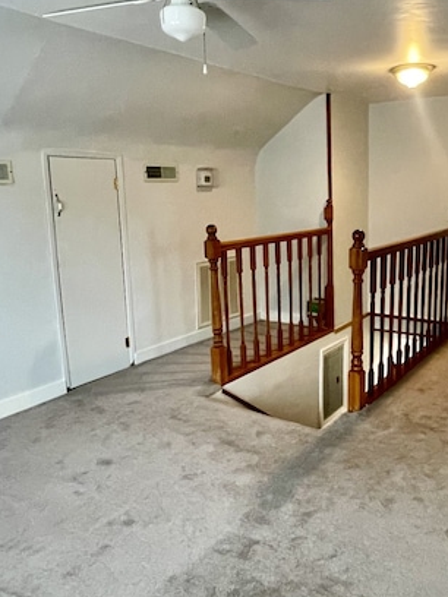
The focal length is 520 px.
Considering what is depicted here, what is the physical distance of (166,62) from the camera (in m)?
3.38

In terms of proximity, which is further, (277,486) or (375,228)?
(375,228)

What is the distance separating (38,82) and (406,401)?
9.46 ft

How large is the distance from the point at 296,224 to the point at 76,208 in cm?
219

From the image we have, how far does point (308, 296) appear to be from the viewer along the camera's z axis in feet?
16.4

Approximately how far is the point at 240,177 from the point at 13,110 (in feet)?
7.85

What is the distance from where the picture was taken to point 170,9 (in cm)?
187

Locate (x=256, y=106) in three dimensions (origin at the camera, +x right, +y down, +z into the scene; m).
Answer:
(0.30, -1.64, 4.37)

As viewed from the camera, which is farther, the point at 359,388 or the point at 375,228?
the point at 375,228

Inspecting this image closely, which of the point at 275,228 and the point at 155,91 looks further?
the point at 275,228

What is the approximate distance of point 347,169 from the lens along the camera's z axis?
4.94 meters

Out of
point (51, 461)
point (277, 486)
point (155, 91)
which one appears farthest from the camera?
point (155, 91)

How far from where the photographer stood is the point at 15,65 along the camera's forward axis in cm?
288

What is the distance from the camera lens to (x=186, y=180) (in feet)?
15.1

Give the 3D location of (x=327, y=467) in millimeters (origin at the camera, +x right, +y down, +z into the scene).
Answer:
(523, 827, 2558)

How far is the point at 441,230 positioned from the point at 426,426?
7.39ft

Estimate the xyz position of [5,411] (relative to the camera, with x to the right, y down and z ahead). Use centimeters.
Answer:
(-133, 70, 350)

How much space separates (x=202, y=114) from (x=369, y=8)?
201 cm

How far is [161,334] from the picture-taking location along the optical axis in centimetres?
454

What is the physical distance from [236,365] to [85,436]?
131cm

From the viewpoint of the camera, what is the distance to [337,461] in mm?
2600

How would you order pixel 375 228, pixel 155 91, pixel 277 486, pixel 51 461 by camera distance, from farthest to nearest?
pixel 375 228, pixel 155 91, pixel 51 461, pixel 277 486

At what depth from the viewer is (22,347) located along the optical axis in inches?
141
